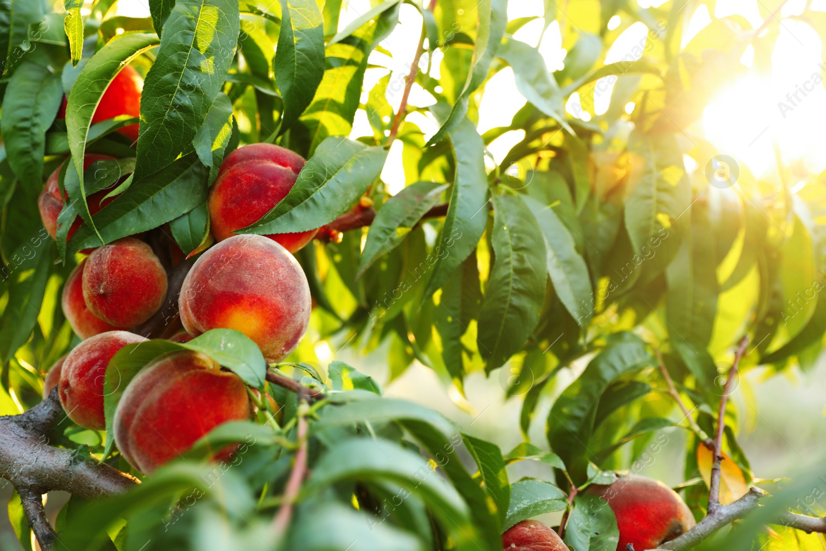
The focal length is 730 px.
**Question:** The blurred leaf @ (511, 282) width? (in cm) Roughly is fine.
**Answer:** About 4 centimeters.

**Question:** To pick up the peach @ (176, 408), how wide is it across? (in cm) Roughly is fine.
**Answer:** About 6 centimeters.

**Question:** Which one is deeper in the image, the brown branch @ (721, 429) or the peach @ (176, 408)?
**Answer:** The brown branch.

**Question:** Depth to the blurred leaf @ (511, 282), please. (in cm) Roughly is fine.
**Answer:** About 49 centimeters.

